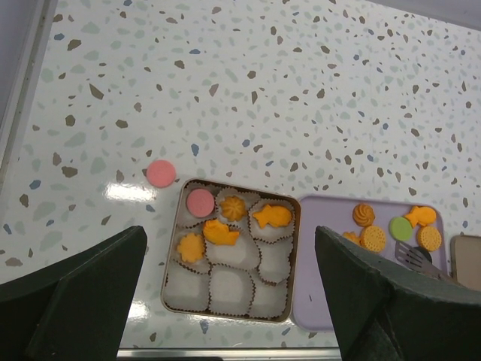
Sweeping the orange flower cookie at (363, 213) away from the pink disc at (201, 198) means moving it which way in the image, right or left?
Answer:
right
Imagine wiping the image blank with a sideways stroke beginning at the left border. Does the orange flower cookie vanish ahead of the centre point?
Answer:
no
